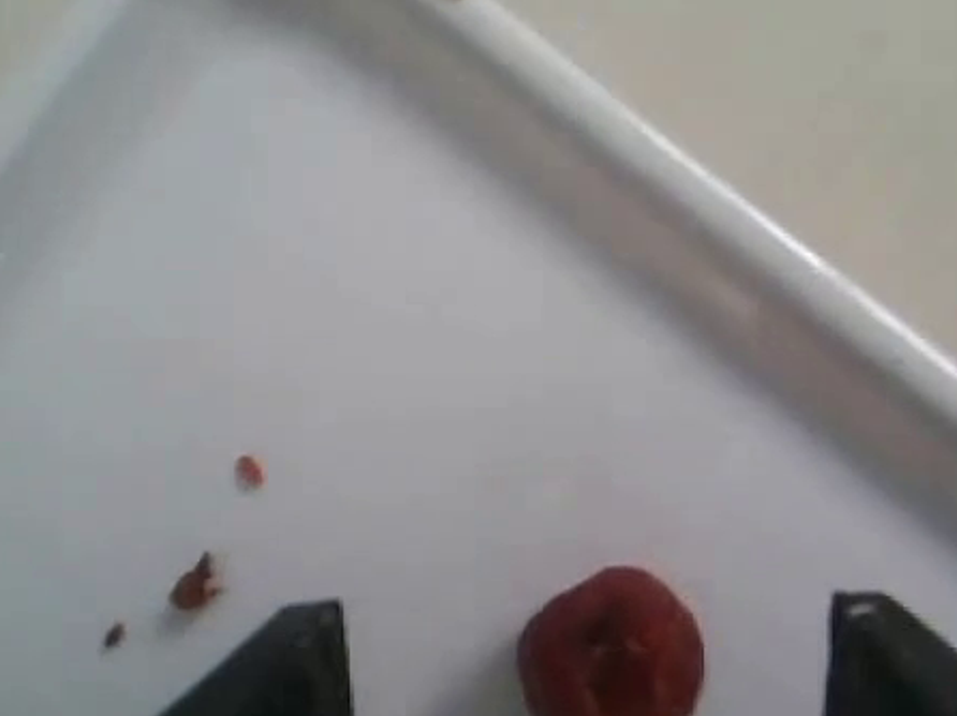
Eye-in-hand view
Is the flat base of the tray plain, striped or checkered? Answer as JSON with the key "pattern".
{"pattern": "plain"}

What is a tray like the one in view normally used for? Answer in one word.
Holding

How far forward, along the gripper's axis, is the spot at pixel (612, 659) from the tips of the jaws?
0.6 inches

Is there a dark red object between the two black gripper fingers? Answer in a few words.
Yes, there is.

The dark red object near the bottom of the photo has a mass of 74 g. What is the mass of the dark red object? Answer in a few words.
74 g

